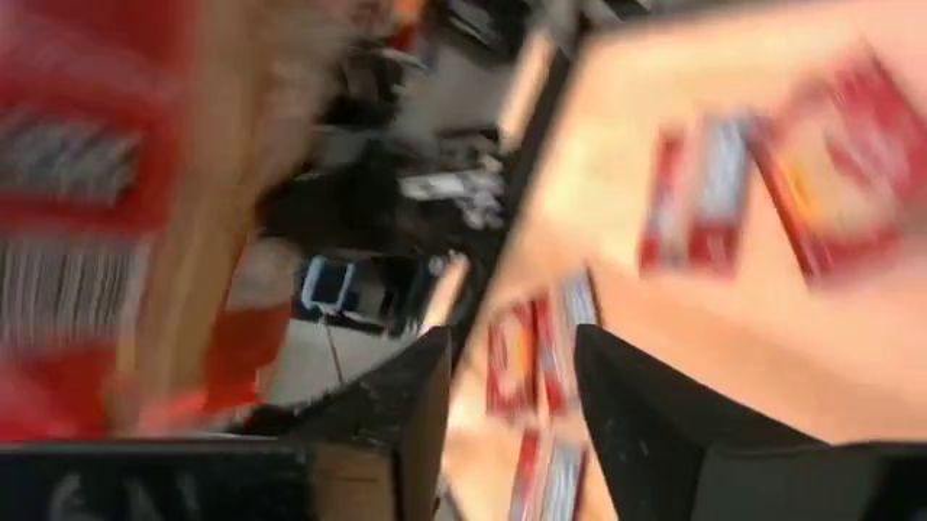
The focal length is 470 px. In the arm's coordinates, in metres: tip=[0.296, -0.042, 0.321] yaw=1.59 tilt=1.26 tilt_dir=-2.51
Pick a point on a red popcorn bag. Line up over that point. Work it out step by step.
Red popcorn bag: pixel (842, 146)
Where the gripper would land: right of the picture
Gap right in the picture ~ -0.001 m
Gap up in the picture ~ 0.219 m
Picture right, in the arm's axes = (cos(yaw), sin(yaw)) = (cos(1.59), sin(1.59)) = (-0.019, 1.000)
Picture up, in the arm's axes = (-sin(yaw), cos(yaw)) = (-1.000, -0.019)
Move = gap right * picture right + gap up * picture up = -0.001 * (-0.019, 1.000) + 0.219 * (-1.000, -0.019) = (-0.219, -0.005) m
New position = tip + move = (0.296, -0.042) + (-0.219, -0.005) = (0.077, -0.047) m
Length of the move = sqrt((-0.219)**2 + (-0.005)**2) = 0.219 m
Lined up before the move (within 0.02 m)? 0.219 >= 0.02, so no
